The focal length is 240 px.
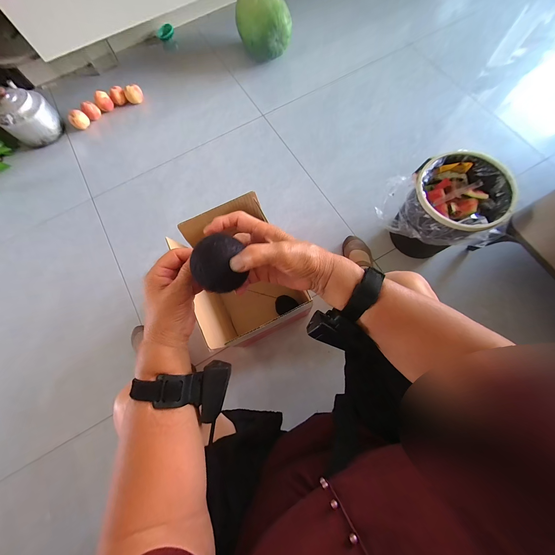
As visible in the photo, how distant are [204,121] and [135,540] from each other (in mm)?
1288

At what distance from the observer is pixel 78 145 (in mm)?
1057

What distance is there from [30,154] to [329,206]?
131.2 cm

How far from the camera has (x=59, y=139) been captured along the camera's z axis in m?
1.066

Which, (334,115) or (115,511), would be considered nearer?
(115,511)

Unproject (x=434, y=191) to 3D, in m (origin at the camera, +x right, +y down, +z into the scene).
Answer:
(0.455, -0.250, 0.692)

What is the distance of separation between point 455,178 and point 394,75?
30.25 inches

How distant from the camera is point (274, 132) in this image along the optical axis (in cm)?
101.7

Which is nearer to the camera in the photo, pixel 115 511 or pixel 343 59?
pixel 115 511

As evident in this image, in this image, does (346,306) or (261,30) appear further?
(261,30)

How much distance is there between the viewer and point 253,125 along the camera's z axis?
1024 mm

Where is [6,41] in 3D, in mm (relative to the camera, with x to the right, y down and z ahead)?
(-1045, -908, 920)

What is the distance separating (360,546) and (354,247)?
0.693 m

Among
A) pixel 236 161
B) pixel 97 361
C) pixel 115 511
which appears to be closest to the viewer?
pixel 115 511

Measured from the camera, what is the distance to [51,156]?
103.7cm

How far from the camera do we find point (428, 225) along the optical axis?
64.3cm

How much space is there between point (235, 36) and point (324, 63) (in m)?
0.492

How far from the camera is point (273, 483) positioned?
294 millimetres

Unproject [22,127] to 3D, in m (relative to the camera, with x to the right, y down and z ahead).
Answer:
(-1.029, -0.604, 0.963)

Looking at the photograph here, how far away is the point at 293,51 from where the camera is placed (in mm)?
1233

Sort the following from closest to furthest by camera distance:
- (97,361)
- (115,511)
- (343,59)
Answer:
1. (115,511)
2. (97,361)
3. (343,59)

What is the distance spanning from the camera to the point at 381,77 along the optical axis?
3.680 feet

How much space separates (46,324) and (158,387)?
881 millimetres
